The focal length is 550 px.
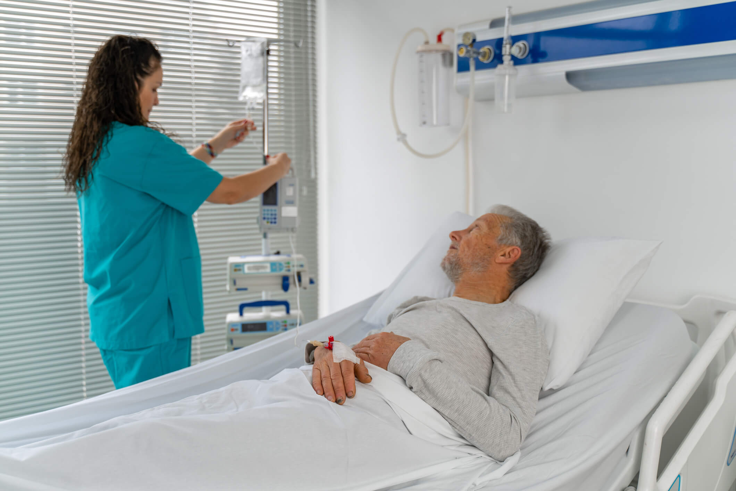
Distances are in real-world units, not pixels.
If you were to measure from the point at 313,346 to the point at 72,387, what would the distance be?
5.66 ft

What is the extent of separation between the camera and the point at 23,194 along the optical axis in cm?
237

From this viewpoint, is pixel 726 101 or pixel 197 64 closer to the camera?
pixel 726 101

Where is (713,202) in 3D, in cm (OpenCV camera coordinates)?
(100, -12, 159)

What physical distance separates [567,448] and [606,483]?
3.7 inches

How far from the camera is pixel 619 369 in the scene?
135 centimetres

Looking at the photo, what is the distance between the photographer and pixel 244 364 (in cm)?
162

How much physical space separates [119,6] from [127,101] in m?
0.97

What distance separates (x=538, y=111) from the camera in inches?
76.6

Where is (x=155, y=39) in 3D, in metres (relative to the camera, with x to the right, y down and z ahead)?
(-1.02, -0.99, 2.62)

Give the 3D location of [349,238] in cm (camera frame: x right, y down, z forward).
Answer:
(-10, -4, 293)

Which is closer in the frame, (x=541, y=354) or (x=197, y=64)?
(x=541, y=354)

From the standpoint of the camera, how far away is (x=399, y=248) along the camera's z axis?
8.54 ft

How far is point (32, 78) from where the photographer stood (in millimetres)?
2355

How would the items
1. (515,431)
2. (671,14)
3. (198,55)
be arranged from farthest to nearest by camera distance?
(198,55) > (671,14) > (515,431)

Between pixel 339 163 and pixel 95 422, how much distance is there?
1.93 metres

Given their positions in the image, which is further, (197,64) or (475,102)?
(197,64)

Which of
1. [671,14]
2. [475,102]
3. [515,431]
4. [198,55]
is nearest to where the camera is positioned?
[515,431]

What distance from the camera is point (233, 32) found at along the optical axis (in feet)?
9.26

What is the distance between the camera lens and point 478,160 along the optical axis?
215 centimetres

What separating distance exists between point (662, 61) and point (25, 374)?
2726 millimetres

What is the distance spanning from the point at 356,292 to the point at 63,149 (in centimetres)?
154

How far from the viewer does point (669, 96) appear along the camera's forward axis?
1.64 meters
